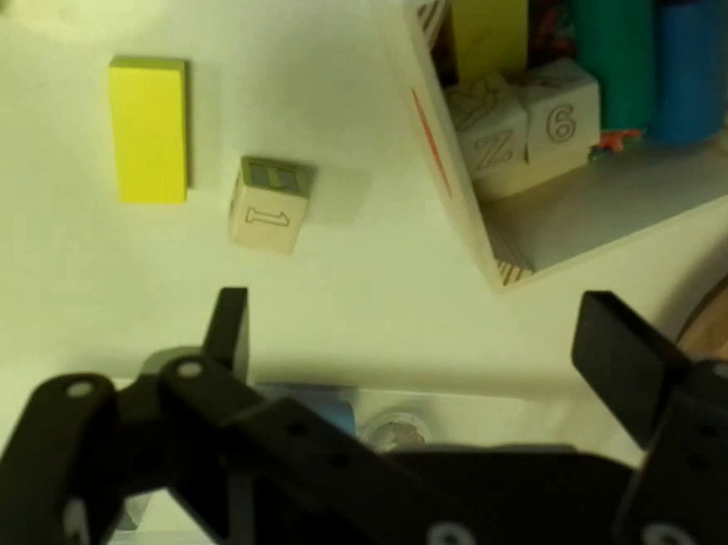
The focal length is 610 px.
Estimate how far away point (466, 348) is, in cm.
36.0
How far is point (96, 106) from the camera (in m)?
0.258
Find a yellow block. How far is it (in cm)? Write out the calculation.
Pixel: (146, 81)
Endpoints: (147, 58), (148, 201)
Apparent size = √((148 - 147)² + (201 - 58)²) = 143 px
Real size ≈ 6.1 cm
Depth = focal length × real size / apparent size = 610 × 6.1 / 143 = 26.0 cm
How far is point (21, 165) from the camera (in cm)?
26.9
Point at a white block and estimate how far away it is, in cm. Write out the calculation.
Pixel: (489, 116)
Endpoints: (478, 79), (504, 166)
Apparent size = √((504 - 478)² + (166 - 79)²) = 91 px
Real size ≈ 3.6 cm
Depth = focal length × real size / apparent size = 610 × 3.6 / 91 = 24.1 cm
